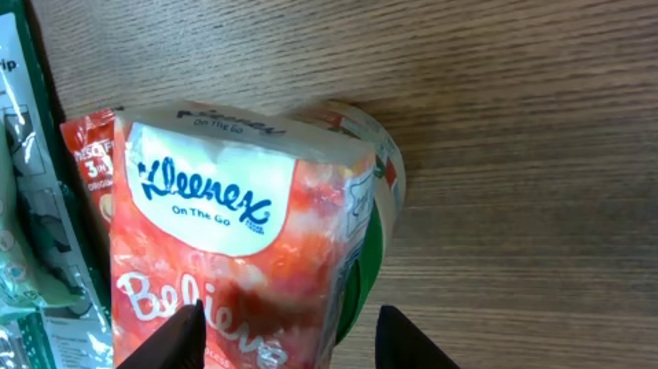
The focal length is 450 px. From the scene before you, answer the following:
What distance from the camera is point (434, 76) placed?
174 millimetres

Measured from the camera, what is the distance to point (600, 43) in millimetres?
156

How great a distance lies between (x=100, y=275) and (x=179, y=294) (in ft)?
0.611

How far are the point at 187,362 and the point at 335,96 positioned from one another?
0.131m

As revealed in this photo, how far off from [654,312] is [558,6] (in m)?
0.121

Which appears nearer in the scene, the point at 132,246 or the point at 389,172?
the point at 132,246

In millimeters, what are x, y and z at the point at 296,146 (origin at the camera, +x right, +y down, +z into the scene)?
(-6, -7, 85)

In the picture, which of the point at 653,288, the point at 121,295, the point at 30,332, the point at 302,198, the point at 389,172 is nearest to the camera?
the point at 302,198

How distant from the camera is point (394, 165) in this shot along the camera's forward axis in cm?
16.6

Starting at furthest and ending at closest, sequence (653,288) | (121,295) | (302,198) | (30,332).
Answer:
(30,332) > (653,288) > (121,295) > (302,198)

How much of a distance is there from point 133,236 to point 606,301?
0.584 feet

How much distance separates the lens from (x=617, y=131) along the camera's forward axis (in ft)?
0.537

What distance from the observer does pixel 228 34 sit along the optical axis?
19.2cm

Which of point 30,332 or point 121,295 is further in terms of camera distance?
point 30,332

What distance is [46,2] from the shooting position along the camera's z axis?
0.212 meters

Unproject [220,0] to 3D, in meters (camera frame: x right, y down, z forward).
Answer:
(-0.047, -0.081, 0.188)

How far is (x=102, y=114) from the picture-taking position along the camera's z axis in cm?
21.7

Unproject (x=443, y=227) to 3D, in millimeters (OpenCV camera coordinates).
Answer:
(47, 18, 193)

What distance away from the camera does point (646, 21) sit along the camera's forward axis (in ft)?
0.495

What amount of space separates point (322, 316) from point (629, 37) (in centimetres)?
14.1

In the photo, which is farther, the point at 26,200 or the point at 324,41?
the point at 26,200

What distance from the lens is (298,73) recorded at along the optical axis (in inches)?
7.42

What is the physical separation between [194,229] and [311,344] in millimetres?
34
